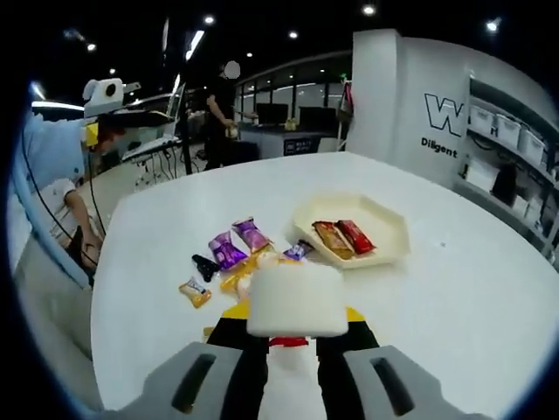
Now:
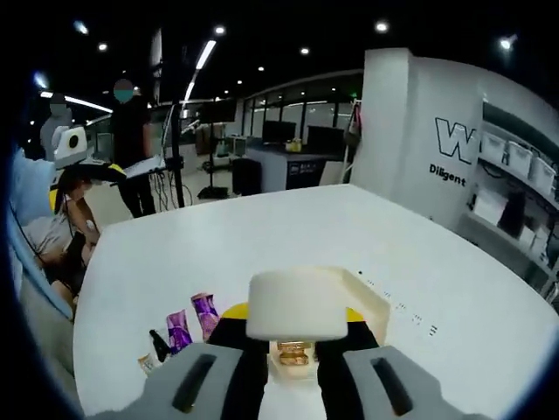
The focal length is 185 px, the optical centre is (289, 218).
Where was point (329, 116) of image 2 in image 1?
[319, 97]
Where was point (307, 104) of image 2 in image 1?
[296, 87]
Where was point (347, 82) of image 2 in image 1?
[335, 64]
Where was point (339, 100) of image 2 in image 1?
[329, 80]
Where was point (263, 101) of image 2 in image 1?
[252, 87]
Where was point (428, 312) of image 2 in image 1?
[435, 233]
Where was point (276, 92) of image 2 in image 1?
[264, 77]
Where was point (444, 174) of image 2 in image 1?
[435, 146]
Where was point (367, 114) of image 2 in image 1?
[357, 93]
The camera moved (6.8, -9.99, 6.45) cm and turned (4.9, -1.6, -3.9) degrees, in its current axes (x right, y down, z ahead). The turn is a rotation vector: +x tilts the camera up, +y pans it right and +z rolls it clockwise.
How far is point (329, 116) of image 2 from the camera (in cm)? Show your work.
Same point in image 1: (319, 97)
Lens distortion: too large to triangulate
Estimated depth: about 332.7 cm
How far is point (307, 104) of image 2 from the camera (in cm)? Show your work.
Same point in image 1: (296, 87)
Lens distortion: too large to triangulate
Estimated depth: about 372.2 cm
